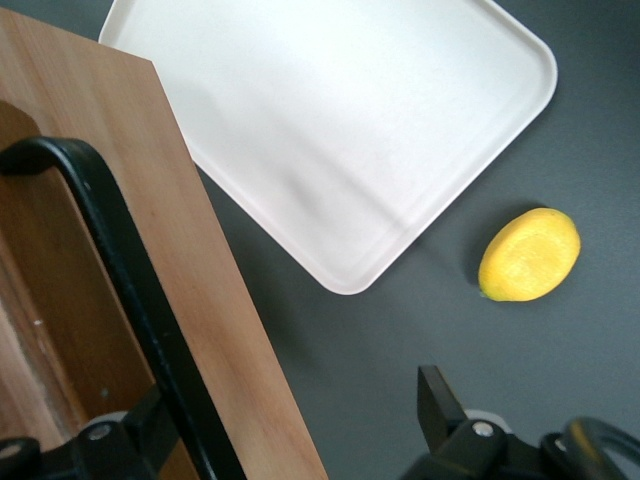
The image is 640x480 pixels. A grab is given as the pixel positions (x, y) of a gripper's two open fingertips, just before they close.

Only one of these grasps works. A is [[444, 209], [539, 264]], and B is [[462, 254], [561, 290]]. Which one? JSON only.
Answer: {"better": "B", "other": "finger_hits_object"}

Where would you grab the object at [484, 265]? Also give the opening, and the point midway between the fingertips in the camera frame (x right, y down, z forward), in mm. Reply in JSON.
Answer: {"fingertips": [[468, 238], [580, 271]], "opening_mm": 89, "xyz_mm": [163, 12, 316]}

